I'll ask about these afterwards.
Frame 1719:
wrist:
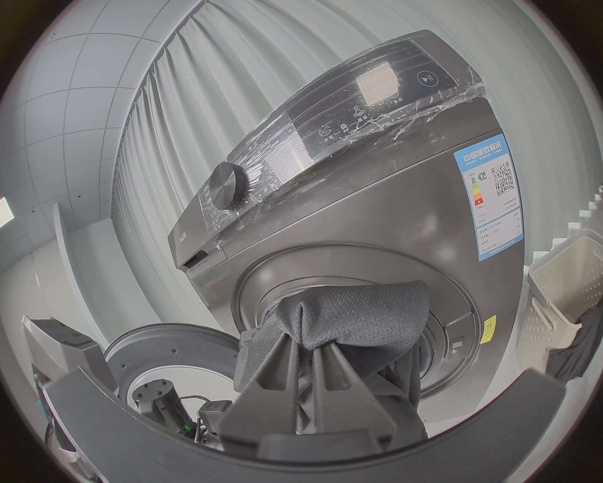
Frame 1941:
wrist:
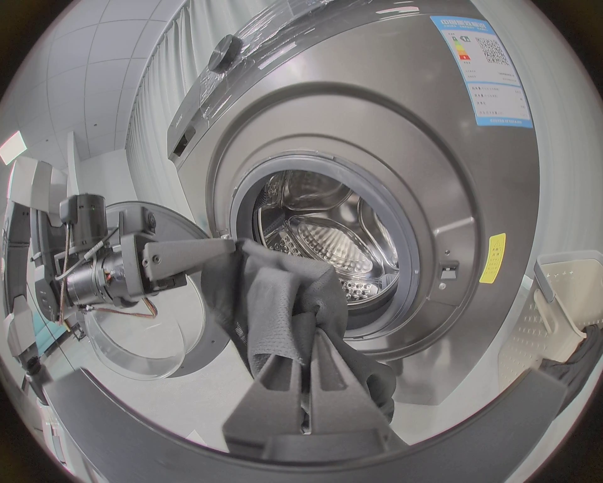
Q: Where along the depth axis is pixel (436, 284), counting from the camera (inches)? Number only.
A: 5.9
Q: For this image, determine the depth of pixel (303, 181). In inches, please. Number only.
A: 20.2
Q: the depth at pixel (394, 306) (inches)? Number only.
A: 7.5
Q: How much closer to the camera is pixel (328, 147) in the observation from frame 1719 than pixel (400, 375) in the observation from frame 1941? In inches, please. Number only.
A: 4.0
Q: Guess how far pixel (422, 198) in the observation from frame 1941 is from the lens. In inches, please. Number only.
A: 5.1
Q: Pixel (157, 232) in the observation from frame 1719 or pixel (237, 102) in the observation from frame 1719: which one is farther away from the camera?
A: pixel (157, 232) in the observation from frame 1719
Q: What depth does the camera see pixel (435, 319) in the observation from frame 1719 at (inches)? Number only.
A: 6.4
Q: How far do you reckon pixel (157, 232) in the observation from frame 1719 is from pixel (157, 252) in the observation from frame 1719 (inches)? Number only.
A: 12.0
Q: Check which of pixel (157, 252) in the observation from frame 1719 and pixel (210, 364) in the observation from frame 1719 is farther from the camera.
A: pixel (157, 252) in the observation from frame 1719
